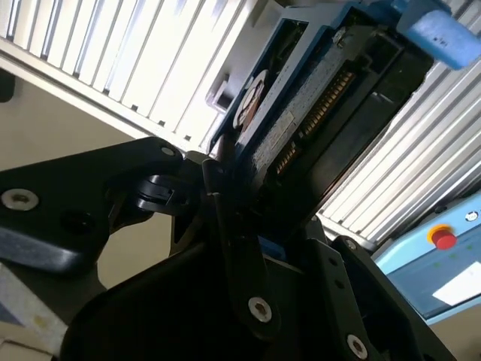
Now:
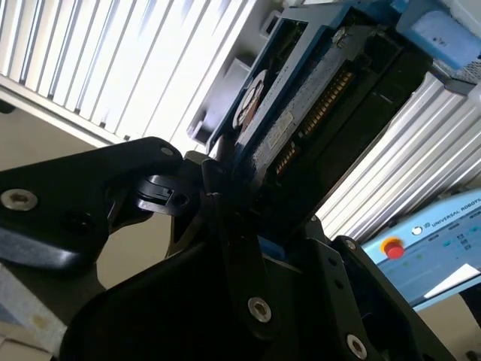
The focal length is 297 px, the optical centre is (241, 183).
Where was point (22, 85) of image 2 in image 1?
[11, 41]
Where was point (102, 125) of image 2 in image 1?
[106, 92]
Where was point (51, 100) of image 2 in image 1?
[45, 61]
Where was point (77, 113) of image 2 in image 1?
[76, 77]
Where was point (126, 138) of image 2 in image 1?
[134, 108]
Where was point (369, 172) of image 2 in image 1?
[415, 149]
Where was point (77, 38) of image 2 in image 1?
out of view
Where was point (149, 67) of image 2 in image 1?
[162, 19]
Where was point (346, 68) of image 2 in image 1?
on the gripper
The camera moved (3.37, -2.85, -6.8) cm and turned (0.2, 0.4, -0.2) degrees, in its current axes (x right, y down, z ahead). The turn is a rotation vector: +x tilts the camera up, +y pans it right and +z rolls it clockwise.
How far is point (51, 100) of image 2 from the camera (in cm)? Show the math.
In image 1: (45, 61)
Lens distortion: small
Corrected for the turn = (45, 61) rotated by (-0.2, -0.4, 0.2) degrees = (43, 61)
Shift in y = 61 - 100 = -39 px
Pixels from centre = 61 - 183 = -122 px
Depth = (focal length * move down - pixels from centre * move ahead) / shift = (297 * (-2.85) - (-122) * (-6.8)) / (-39) = (-846.45 - 829.6) / (-39) = -1676.05 / (-39) = 43.0 cm
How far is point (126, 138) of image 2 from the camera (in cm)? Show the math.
In image 1: (134, 108)
Lens distortion: small
Corrected for the turn = (134, 108) rotated by (-0.2, -0.4, 0.2) degrees = (132, 109)
Shift in y = 109 - 138 = -29 px
Pixels from centre = 109 - 183 = -74 px
Depth = (focal length * move down - pixels from centre * move ahead) / shift = (297 * (-2.85) - (-74) * (-6.8)) / (-29) = (-846.45 - 503.2) / (-29) = -1349.65 / (-29) = 46.5 cm
